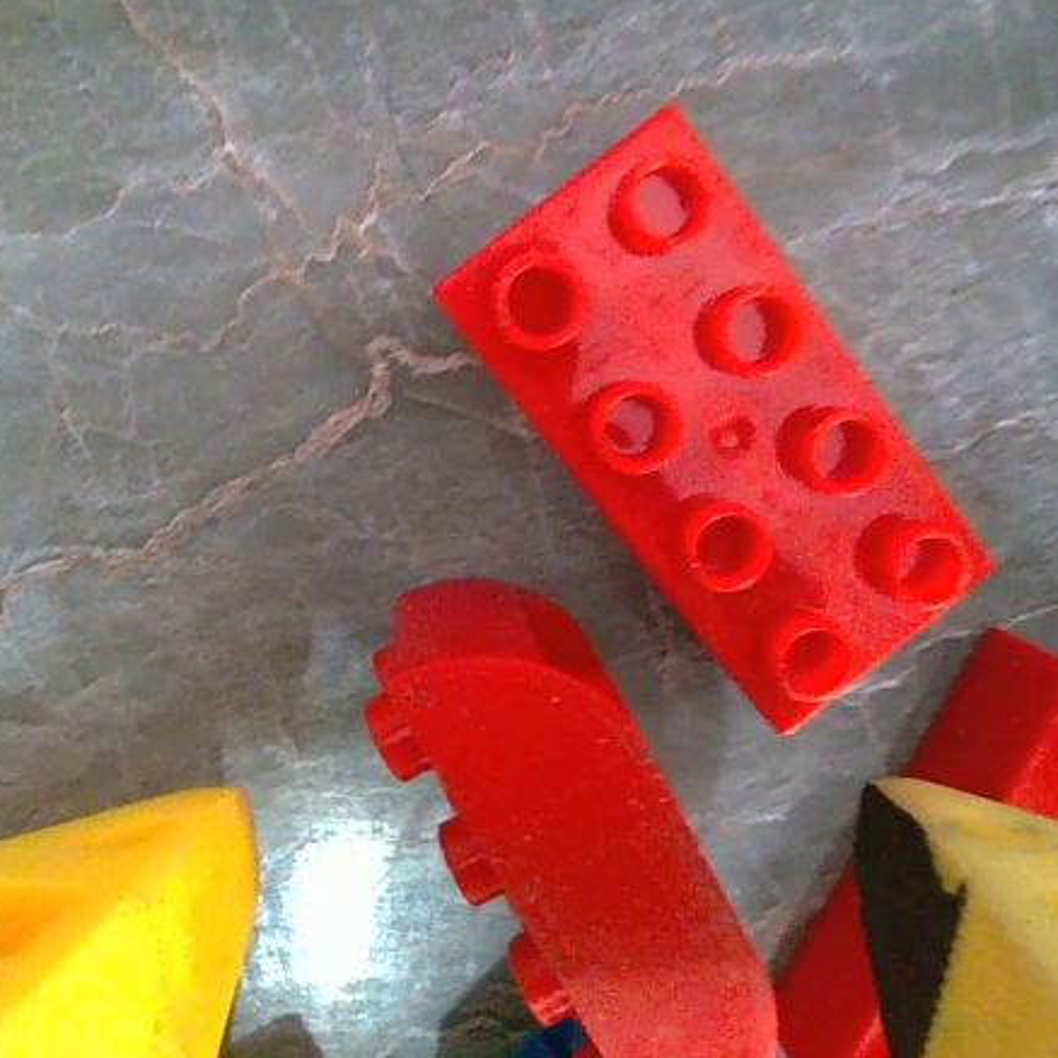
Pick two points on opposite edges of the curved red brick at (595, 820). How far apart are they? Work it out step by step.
Physical span ≈ 2.4 cm
Opposite edges: (465, 896), (666, 780)
Span in pixels = √((666 − 465)² + (896 − 780)²) = 232 px
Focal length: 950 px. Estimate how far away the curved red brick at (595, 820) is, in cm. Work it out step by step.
Distance from the camera = focal length × physical span / span in pixels = 950 × 2.4 / 232 = 9.8 cm
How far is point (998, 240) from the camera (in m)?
0.12
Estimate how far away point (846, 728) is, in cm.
12.9
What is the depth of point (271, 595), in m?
0.12
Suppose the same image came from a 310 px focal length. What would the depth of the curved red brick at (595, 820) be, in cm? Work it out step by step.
Distance from the camera = focal length × physical span / span in pixels = 310 × 2.4 / 232 = 3.2 cm
